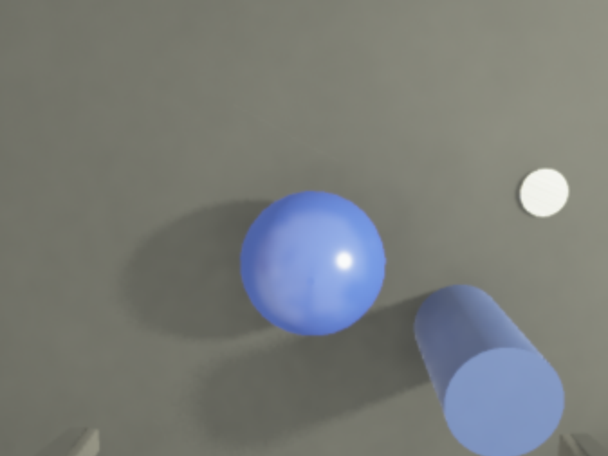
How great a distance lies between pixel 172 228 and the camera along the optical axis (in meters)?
0.28

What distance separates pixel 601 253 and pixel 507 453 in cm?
11.2

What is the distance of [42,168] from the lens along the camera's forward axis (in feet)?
0.93

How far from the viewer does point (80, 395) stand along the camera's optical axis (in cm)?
30.0

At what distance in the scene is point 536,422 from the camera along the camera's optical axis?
0.21m

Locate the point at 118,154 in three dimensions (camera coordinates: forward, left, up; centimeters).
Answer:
(28.0, 7.9, 3.1)

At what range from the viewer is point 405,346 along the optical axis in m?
0.29

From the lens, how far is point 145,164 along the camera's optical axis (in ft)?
0.92

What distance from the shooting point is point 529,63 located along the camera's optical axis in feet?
0.88

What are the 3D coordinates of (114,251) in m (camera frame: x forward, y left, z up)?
(0.288, 0.083, -0.011)

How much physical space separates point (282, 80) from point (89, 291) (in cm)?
12.6

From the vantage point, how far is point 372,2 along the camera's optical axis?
26.6 cm

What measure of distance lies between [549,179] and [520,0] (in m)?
0.07

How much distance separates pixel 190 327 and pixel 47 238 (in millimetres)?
73
